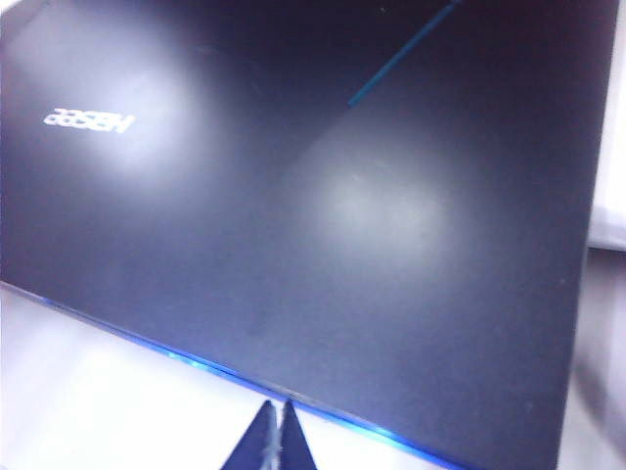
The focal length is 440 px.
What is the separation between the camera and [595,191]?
132mm

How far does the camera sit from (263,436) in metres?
0.084

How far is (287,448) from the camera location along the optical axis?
0.265 feet

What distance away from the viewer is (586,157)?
0.452 feet

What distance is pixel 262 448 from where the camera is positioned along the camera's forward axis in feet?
0.268

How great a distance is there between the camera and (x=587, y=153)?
0.138m

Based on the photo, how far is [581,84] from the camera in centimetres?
15.3

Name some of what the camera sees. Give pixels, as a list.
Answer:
- lid [322, 195]

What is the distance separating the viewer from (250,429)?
0.086m
